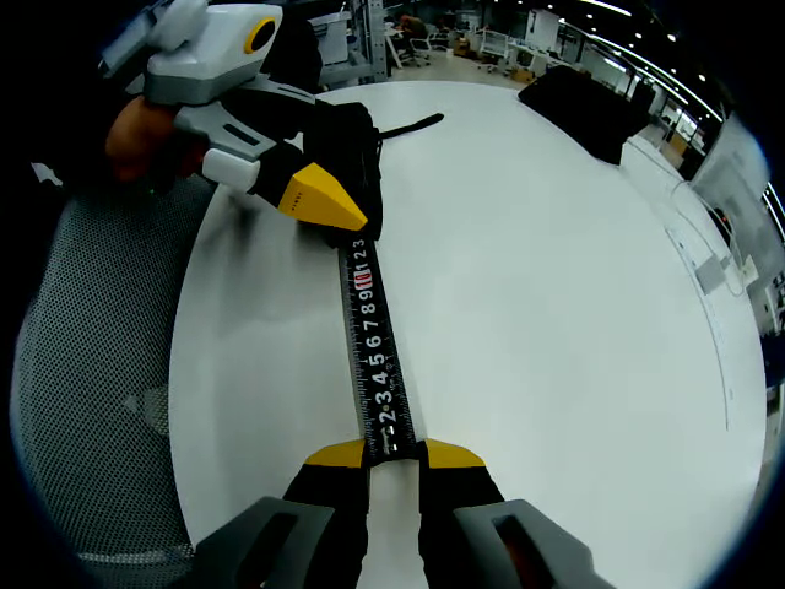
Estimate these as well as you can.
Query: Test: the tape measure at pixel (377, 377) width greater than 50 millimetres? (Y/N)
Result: N.
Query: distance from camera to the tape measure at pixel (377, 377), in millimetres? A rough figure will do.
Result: 117 millimetres.
